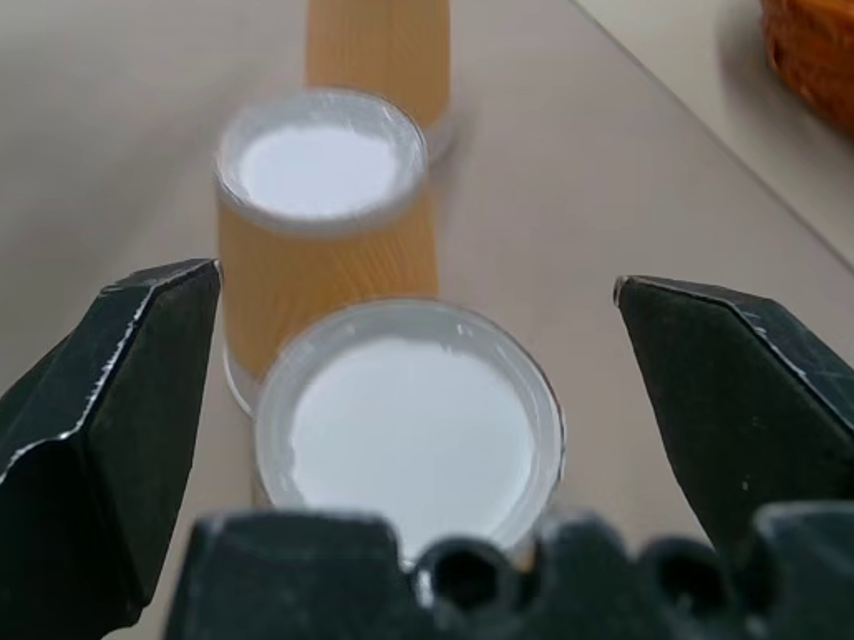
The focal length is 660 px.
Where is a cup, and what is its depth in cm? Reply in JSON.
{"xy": [378, 27], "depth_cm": 23.8}
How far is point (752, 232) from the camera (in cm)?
26.4
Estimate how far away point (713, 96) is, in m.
0.333
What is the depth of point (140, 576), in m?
0.066
